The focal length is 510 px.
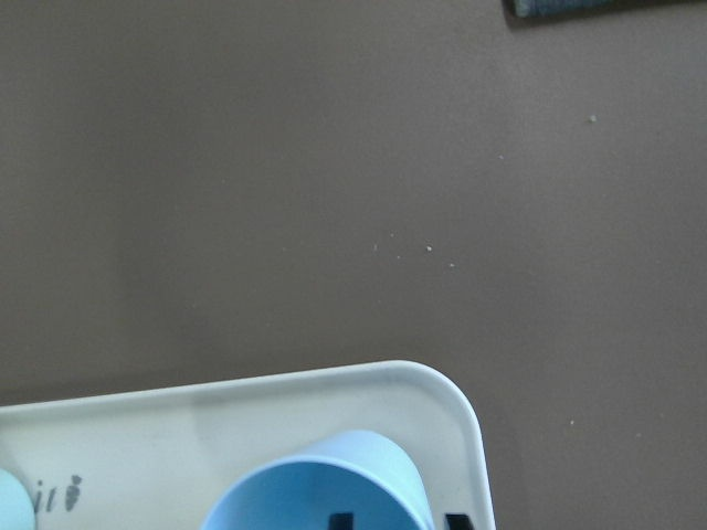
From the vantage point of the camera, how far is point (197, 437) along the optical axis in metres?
0.24

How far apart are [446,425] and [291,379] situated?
0.239 ft

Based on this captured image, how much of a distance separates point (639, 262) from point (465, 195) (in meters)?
0.08

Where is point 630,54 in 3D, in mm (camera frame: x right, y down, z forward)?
(128, -97, 237)

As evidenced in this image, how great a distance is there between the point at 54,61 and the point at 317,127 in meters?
0.15

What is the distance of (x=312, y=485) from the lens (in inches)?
8.99

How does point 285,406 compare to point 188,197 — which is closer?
point 285,406

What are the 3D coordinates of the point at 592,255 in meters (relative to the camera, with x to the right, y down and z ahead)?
(0.106, -0.003, 0.229)

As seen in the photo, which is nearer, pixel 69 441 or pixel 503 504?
pixel 503 504

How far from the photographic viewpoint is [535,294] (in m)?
0.23

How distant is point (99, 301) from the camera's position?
10.15 inches

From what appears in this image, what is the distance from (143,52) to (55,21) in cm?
5.7

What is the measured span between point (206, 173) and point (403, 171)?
99 millimetres

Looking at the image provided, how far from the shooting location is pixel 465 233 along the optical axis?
9.34 inches

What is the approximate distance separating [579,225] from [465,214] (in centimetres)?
5.1

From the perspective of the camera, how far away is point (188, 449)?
9.52 inches

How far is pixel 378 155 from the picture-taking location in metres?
0.25

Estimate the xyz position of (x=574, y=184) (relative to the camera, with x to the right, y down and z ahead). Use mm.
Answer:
(100, -36, 233)

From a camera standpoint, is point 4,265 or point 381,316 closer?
point 381,316

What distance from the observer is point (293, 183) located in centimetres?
25.1

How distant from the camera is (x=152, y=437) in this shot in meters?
0.24
